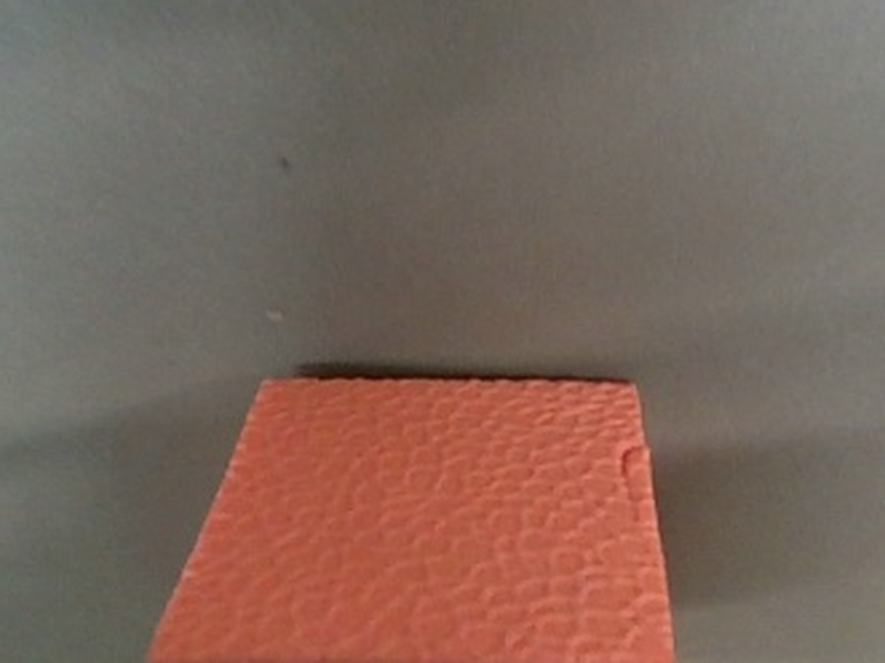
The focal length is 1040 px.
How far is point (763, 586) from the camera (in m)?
0.181
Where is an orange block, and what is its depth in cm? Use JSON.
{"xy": [415, 648], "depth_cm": 11.8}
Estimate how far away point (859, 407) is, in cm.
16.3
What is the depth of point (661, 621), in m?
0.123
